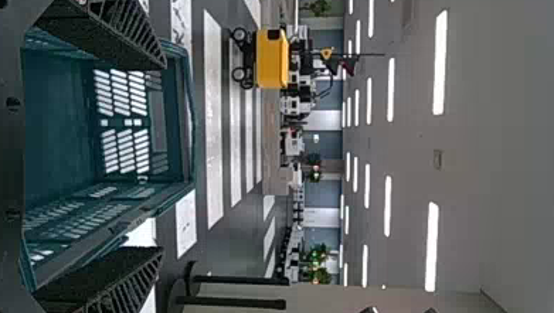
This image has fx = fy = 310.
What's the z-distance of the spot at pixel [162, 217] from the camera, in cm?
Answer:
222.3 centimeters, roughly.
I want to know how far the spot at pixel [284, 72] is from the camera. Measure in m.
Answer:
Roughly 4.227 meters from the viewpoint.
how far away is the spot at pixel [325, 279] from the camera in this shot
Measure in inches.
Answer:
Depth: 406.2 inches.
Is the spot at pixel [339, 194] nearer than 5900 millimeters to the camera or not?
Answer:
No
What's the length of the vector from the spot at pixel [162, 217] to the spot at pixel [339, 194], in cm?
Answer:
That's roughly 1228.7 centimeters.
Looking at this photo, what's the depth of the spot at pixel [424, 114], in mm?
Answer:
The spot at pixel [424, 114] sits about 4380 millimeters away.
